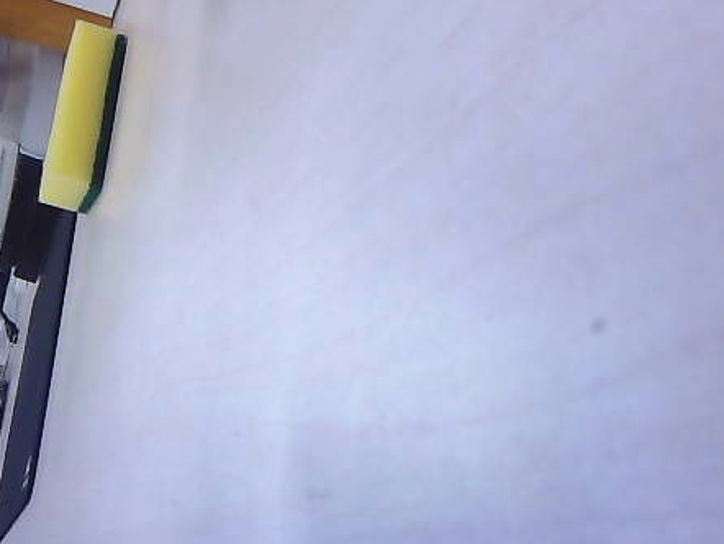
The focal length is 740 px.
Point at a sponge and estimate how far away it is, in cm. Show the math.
Pixel: (82, 126)
Opposite edges: (65, 209), (103, 28)
Span in the image = sqrt((103 - 65)^2 + (209 - 28)^2) = 185 px
Real span: about 11.6 cm
Distance = focal length * real span / span in the image = 740 * 11.6 / 185 = 46.4 cm
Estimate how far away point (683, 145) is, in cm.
5.9
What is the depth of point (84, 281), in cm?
45.1
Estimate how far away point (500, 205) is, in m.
0.080
